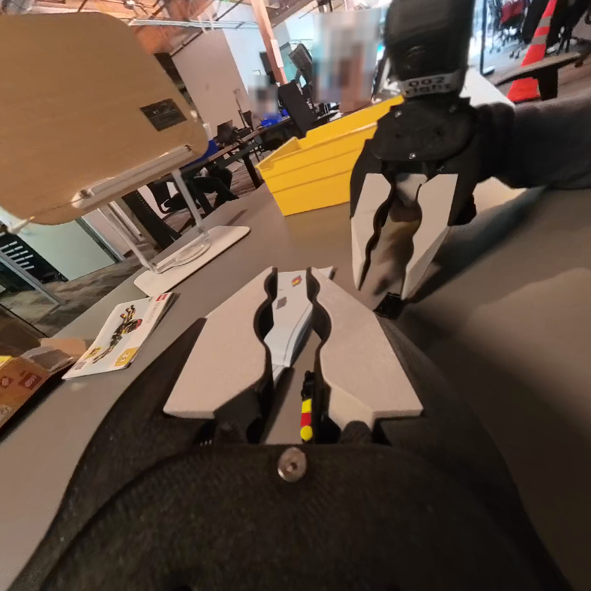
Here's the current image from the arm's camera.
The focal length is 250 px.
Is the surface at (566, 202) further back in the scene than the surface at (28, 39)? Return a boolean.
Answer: False
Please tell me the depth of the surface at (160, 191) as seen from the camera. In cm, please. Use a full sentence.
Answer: The distance between the camera and the surface at (160, 191) comes out to 293 centimetres.
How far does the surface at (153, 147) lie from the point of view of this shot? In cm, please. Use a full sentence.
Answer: From where the picture was taken, the surface at (153, 147) is about 42 centimetres away.
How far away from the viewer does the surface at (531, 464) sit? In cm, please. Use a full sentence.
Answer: From the viewpoint of this photo, the surface at (531, 464) is 12 centimetres away.
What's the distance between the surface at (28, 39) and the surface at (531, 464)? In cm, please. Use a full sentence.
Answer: The actual distance between the surface at (28, 39) and the surface at (531, 464) is close to 67 centimetres.
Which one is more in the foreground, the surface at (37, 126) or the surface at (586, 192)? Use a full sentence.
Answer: When the surface at (37, 126) and the surface at (586, 192) are compared by distance to the camera, the closer is the surface at (586, 192).
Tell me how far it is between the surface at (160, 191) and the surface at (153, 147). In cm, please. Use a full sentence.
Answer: The estimated distance from the surface at (153, 147) to the surface at (160, 191) is 302 centimetres.
